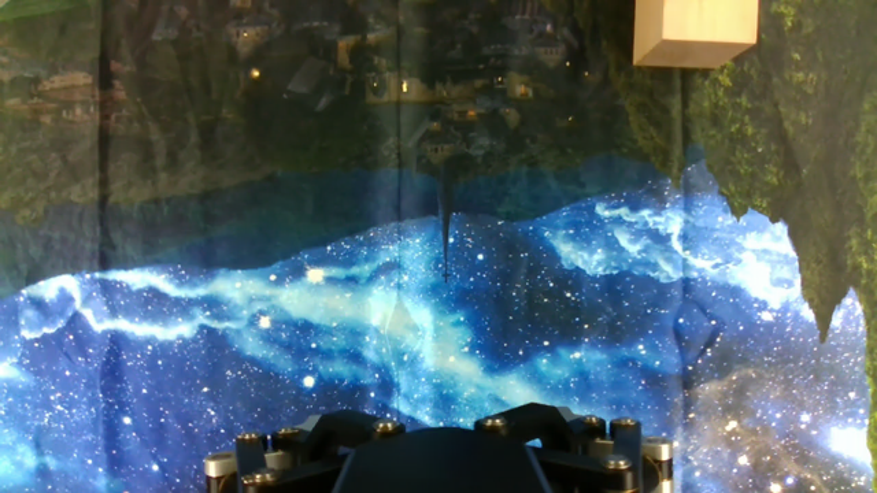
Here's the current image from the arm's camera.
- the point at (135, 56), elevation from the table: 0.000 meters
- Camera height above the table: 0.442 meters
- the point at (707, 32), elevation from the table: 0.058 meters
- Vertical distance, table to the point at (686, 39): 0.058 meters
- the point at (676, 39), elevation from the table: 0.058 meters
